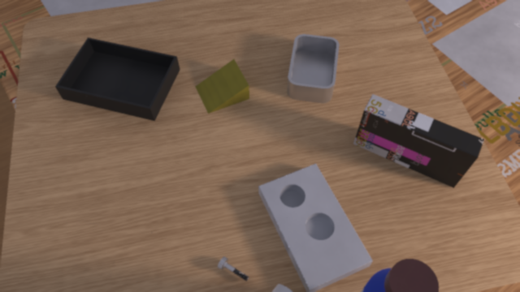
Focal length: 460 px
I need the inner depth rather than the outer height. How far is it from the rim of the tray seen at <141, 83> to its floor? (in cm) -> 2.1
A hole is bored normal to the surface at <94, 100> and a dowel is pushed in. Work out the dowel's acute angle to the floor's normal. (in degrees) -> 89
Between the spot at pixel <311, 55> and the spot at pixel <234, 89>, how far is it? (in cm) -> 11.3
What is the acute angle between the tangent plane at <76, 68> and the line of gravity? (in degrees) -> 1
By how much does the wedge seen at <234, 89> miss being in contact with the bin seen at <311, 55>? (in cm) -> 4.4
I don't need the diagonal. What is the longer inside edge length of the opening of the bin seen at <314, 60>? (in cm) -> 7.3
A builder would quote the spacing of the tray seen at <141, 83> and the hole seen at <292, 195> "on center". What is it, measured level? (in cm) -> 24.8
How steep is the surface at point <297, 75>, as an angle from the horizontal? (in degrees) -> 1
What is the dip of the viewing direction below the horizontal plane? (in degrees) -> 58
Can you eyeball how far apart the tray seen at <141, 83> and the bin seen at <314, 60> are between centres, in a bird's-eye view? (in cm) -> 22.5
